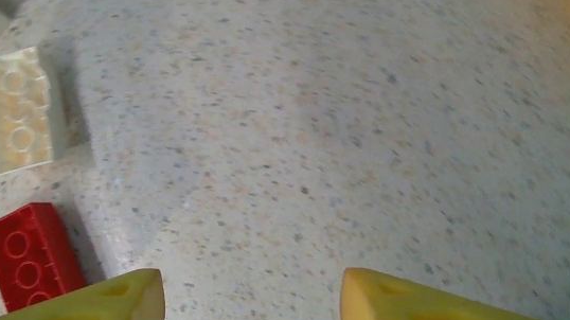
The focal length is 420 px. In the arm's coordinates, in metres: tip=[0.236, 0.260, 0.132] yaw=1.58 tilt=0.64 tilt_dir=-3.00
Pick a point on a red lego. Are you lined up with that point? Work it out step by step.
Red lego: at (33, 259)
Going straight down, the gripper lands at: (273, 245)
Gap right in the picture ≈ -0.119 m
Gap up in the picture ≈ -0.005 m
Picture right, in the arm's axes = (cos(yaw), sin(yaw)) = (cos(1.58), sin(1.58)) = (-0.009, 1.000)
Picture up, in the arm's axes = (-sin(yaw), cos(yaw)) = (-1.000, -0.009)
Move = gap right × picture right + gap up × picture up = -0.119 × (-0.009, 1.000) + (-0.005) × (-1.000, -0.009) = (0.006, -0.119) m
Target = tip + move = (0.236, 0.260) + (0.006, -0.119) = (0.242, 0.141) m
Distance to move = √(0.006² + (-0.119)²) = 0.119 m
Lined up (within 0.02 m)? 0.119 ≥ 0.02, so no
